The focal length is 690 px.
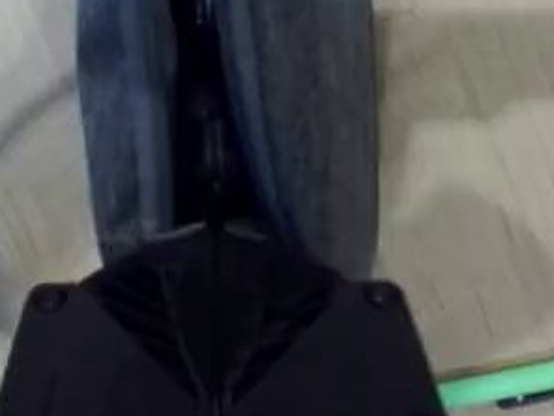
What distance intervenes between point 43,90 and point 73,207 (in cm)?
4.6

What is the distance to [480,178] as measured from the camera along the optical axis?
26.3 cm

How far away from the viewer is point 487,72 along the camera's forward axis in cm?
25.3

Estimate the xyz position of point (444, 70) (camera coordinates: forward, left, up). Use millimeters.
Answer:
(252, -60, 50)

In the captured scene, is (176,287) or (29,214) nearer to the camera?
(176,287)

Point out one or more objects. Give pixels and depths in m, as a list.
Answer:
- green pen (549, 377): 0.275 m
- pouch (240, 77): 0.180 m

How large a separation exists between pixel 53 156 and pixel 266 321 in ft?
0.488

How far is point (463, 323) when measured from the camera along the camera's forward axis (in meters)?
0.278

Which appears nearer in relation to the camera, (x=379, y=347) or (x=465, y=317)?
(x=379, y=347)

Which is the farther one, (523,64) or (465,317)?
(465,317)

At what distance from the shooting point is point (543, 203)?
0.871ft

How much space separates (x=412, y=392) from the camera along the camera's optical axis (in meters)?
0.126

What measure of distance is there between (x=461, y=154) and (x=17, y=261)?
17.8 cm

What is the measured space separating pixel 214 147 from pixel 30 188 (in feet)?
0.346

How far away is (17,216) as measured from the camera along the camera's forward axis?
10.41 inches

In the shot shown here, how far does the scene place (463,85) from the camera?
9.99 inches

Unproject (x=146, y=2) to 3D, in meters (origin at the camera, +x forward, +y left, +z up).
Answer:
(0.178, 0.035, 0.054)

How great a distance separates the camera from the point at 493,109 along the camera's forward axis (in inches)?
10.09
